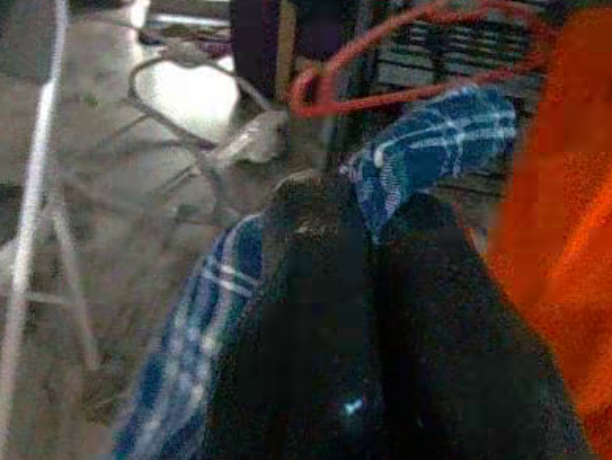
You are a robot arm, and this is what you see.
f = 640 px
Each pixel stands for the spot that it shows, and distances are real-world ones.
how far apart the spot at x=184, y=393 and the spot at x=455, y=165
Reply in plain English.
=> I get 70 mm.
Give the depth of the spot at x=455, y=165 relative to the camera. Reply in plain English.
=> Around 84 mm.
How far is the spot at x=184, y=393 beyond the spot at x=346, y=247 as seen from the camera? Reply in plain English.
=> Just about 50 mm.
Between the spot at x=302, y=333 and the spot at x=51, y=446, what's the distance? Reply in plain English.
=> approx 1036 mm
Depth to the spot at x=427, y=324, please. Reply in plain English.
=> Maybe 66 mm.
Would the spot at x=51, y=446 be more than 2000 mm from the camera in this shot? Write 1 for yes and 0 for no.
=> 0
